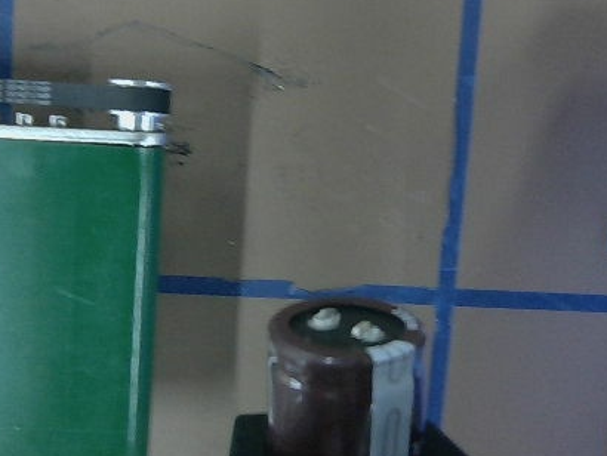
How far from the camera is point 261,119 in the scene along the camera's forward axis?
35.9 centimetres

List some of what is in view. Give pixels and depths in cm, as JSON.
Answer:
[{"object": "capacitor", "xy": [338, 419], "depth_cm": 12.6}]

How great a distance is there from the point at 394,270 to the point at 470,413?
94 mm

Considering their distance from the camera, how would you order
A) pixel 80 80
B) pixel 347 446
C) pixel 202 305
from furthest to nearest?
pixel 202 305
pixel 80 80
pixel 347 446

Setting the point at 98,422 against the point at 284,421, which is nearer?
the point at 284,421

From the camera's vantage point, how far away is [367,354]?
0.411 ft

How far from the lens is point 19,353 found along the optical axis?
0.986 ft

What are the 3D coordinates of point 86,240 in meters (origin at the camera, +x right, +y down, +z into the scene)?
(-0.094, 0.005, 0.295)

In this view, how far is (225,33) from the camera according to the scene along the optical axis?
351 millimetres

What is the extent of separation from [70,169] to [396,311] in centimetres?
19.3

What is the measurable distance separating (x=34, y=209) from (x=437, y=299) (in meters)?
0.21

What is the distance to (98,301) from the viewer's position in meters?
0.30

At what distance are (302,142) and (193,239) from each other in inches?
3.07

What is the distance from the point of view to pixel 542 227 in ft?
1.24

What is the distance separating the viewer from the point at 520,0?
0.36m

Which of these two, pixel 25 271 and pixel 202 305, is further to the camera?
pixel 202 305

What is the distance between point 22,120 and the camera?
0.29 metres

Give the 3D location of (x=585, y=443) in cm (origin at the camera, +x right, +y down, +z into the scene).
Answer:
(16.2, 12.4, 40.0)
